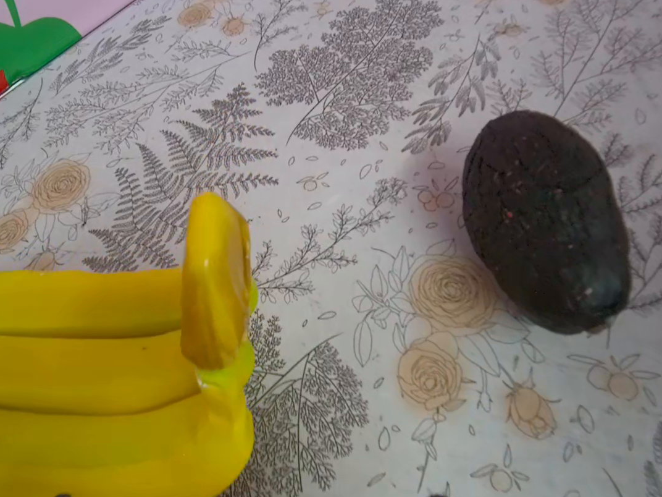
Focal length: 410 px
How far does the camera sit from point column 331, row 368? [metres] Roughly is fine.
approximately 0.19 m
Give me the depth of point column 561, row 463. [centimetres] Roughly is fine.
approximately 17 cm
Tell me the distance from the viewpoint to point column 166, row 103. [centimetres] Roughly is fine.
approximately 27 cm
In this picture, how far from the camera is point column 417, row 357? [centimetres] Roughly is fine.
approximately 19 cm
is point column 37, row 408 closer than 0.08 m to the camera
no
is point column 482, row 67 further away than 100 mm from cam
yes
